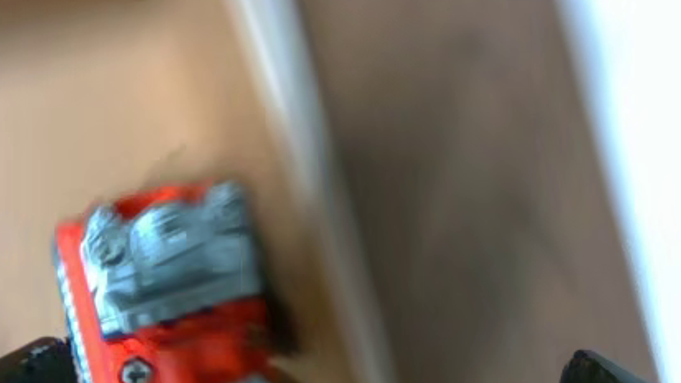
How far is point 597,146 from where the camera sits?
39.7cm

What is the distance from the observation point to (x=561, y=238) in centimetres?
39.4

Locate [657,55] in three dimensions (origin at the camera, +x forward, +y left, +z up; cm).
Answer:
(33.2, -19.2, 8.3)

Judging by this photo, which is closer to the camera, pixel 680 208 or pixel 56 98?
pixel 56 98

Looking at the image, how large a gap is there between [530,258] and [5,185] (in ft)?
1.044

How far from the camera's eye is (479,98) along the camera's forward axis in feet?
1.147

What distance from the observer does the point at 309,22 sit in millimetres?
284

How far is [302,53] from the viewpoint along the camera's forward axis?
0.282 metres

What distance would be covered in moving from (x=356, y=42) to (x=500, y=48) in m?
0.113

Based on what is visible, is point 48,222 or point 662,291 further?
point 662,291

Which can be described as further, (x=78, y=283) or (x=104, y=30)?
(x=104, y=30)

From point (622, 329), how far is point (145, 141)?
15.37 inches

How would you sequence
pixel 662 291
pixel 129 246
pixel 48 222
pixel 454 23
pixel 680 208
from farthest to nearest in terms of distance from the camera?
pixel 662 291, pixel 680 208, pixel 454 23, pixel 48 222, pixel 129 246

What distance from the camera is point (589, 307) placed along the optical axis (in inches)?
16.21

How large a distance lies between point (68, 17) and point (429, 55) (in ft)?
0.660

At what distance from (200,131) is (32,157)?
7.2 centimetres

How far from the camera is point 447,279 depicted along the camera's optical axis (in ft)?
1.109

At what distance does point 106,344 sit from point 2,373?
4.44 inches

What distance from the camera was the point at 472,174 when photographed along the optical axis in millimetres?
348

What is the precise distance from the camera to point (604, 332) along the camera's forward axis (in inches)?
16.56

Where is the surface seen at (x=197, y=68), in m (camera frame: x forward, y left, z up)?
(0.241, 0.066, 0.056)

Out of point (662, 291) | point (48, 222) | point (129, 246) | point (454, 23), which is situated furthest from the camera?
point (662, 291)

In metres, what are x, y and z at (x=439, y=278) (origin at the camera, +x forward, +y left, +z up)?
(0.334, -0.061, -0.053)
